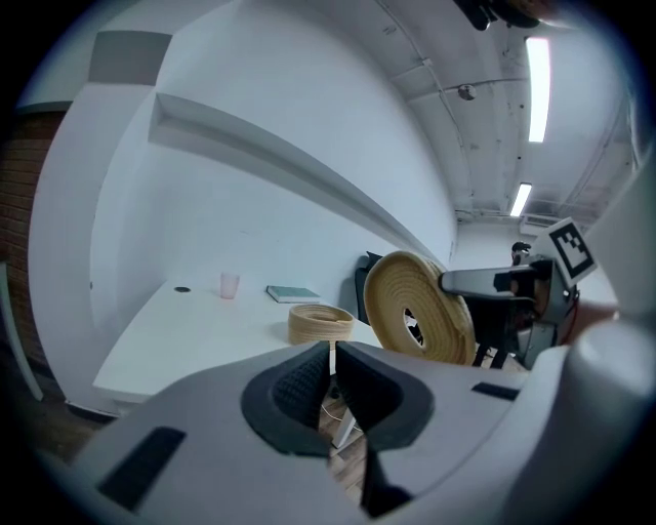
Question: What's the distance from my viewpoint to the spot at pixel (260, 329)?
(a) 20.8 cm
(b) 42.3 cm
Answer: b

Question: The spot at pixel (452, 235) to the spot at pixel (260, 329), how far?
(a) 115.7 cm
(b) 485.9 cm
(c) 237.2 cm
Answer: b

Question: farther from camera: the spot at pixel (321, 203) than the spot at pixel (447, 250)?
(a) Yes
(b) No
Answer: b

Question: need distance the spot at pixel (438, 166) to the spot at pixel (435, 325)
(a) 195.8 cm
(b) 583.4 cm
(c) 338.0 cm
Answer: c

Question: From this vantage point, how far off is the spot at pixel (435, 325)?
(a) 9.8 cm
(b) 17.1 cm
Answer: b

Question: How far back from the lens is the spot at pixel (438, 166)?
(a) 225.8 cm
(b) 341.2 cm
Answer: a

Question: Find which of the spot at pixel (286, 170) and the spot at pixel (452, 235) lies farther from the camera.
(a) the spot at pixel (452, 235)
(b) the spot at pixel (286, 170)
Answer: a

